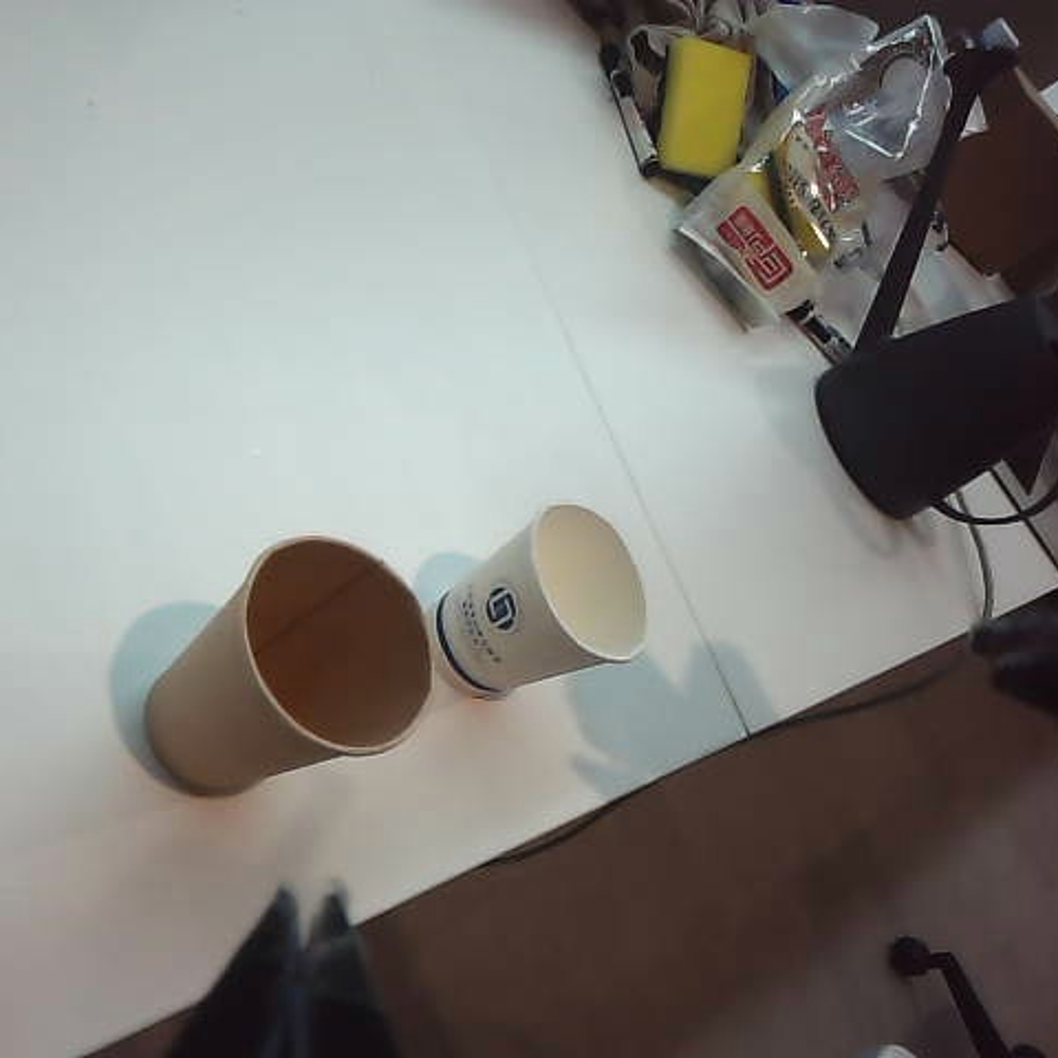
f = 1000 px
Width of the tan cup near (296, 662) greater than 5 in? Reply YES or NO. NO
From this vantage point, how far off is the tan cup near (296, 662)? 38.0 cm
